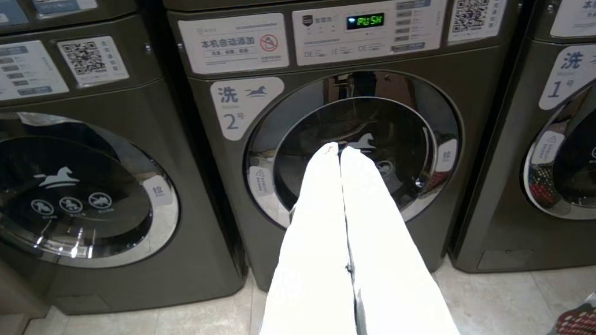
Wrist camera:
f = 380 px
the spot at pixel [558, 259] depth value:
126.4 centimetres
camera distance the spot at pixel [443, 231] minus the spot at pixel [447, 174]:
17.6 centimetres
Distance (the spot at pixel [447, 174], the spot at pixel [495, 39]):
36.8 centimetres
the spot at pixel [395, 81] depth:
80.2 centimetres
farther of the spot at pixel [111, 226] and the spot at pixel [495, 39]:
the spot at pixel [111, 226]
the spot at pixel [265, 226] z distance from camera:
109.2 centimetres
